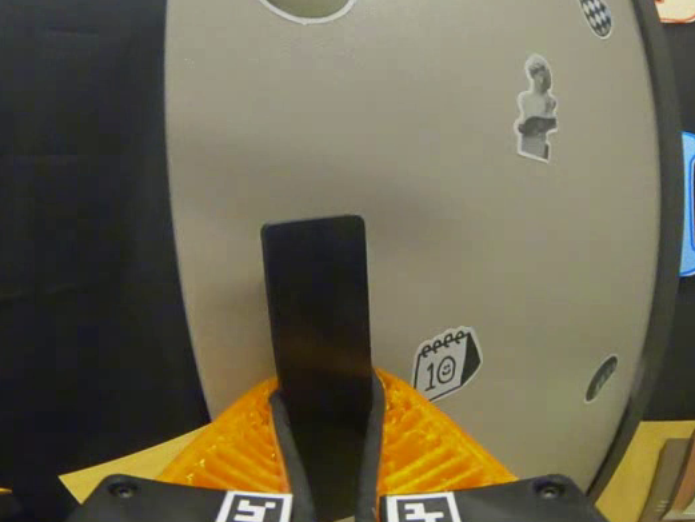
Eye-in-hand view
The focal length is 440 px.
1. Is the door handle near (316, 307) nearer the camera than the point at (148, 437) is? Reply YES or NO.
YES.
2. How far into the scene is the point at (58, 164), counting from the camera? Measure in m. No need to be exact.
0.72m.
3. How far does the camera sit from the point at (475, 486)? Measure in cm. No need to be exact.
8cm.
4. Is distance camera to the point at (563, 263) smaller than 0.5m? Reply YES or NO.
YES.
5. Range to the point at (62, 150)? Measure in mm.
716mm.
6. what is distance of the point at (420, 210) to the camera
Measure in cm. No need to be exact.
17cm.
